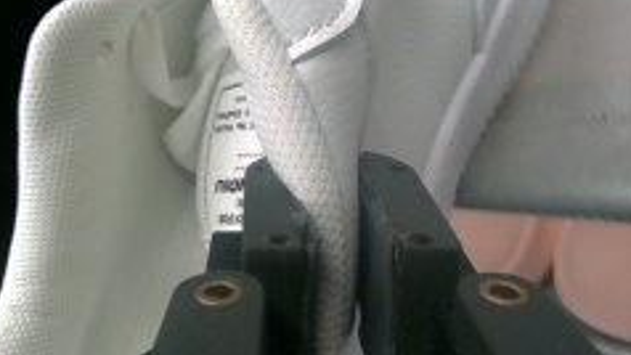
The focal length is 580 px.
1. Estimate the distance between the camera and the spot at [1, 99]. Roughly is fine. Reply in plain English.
The camera sees the spot at [1, 99] at a depth of 40 inches.
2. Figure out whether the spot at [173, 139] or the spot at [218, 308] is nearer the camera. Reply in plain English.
Between the spot at [218, 308] and the spot at [173, 139], the one closer to the camera is the spot at [218, 308].
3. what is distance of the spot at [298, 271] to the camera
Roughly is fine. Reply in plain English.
The picture puts the spot at [298, 271] at a depth of 3 inches.
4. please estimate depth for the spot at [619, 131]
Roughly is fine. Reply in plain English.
Seen from the camera, the spot at [619, 131] lies at a depth of 6 inches.
